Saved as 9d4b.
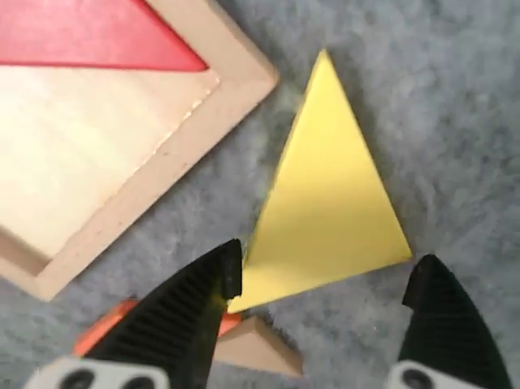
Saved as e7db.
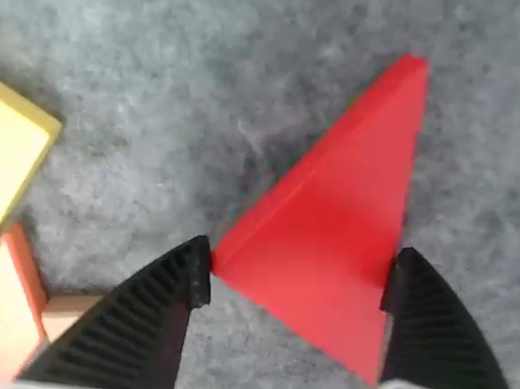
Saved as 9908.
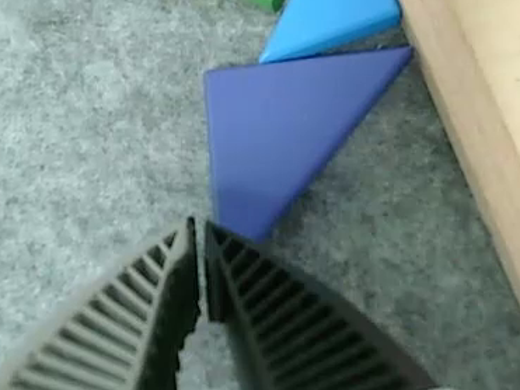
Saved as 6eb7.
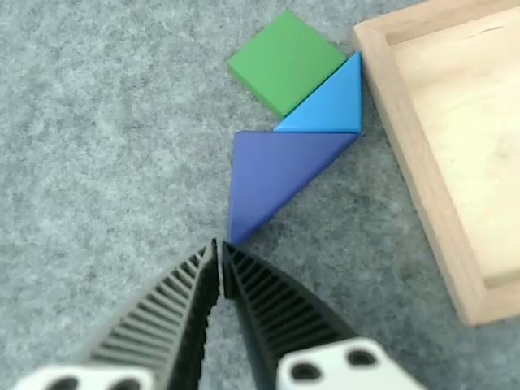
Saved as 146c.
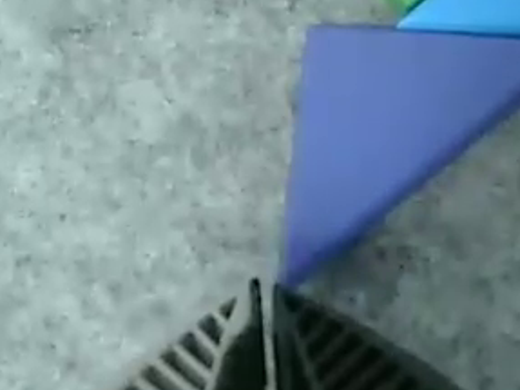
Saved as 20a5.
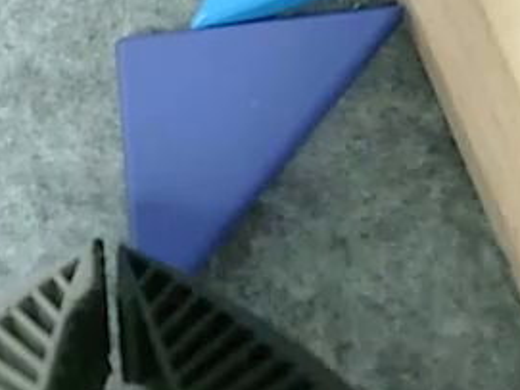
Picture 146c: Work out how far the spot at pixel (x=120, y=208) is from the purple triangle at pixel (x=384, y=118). Roughly 5.3cm in a straight line.
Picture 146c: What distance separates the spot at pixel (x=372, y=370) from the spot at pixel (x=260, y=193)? Looks like 5.3cm.
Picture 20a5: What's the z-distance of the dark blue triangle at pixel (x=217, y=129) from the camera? 13.7cm or so.
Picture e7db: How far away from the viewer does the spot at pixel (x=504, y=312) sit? Approximately 13.6cm.
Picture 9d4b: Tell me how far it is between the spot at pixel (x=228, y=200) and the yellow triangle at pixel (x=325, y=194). Somewhere around 3.2cm.
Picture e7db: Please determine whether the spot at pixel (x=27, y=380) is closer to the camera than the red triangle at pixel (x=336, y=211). yes
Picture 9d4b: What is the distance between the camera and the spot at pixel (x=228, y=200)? That's 11.6cm.
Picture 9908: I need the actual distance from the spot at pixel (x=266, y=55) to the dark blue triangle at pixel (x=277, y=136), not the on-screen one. That's roughly 1.9cm.
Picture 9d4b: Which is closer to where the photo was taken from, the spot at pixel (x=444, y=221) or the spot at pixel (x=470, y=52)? The spot at pixel (x=470, y=52) is closer to the camera.
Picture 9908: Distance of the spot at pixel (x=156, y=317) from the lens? 9.8cm, roughly.
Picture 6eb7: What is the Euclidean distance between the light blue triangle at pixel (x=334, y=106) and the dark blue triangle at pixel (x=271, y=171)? Approximately 3.5cm.
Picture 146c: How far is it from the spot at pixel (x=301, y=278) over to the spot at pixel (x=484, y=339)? It comes to 3.3cm.
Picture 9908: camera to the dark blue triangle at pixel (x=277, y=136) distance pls It's roughly 13.7cm from the lens.
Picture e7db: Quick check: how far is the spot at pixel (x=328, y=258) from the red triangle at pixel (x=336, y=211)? The distance is about 1.3cm.
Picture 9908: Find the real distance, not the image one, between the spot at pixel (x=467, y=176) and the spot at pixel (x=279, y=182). roughly 4.0cm
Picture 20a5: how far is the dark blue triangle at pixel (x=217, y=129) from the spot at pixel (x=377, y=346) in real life Approximately 4.2cm.
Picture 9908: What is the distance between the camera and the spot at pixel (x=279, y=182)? 13.6cm or so.
